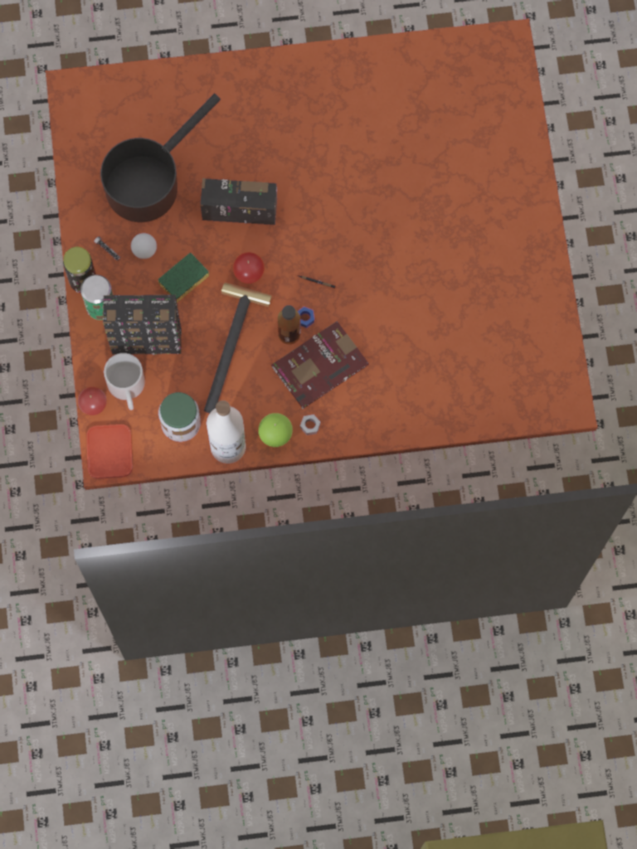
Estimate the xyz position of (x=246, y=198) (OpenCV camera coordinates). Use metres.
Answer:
(-0.160, -0.504, 4.601)

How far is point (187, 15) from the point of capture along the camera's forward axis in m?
5.858

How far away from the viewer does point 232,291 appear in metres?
4.612

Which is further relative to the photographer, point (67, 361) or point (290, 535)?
point (67, 361)

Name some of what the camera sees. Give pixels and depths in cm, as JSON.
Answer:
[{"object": "sponge", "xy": [183, 277], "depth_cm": 462.0}, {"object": "ball", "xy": [143, 245], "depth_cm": 460.9}]

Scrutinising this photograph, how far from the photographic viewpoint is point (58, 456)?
216.20 inches

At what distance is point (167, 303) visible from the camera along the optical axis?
4.396 meters

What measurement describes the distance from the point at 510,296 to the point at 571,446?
3.169 feet

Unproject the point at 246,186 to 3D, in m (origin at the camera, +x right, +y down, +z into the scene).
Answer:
(-0.160, -0.533, 4.610)

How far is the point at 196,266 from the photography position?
4.627 metres

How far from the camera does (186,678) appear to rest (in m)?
5.326

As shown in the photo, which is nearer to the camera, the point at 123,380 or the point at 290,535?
the point at 290,535

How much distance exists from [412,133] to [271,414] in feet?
2.505

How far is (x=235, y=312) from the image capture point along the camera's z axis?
181.19 inches

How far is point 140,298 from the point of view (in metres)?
4.400

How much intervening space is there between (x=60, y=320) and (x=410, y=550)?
60.31 inches

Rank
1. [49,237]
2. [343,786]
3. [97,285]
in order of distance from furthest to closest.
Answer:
[49,237] → [343,786] → [97,285]

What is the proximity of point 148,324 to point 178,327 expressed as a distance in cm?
12.2
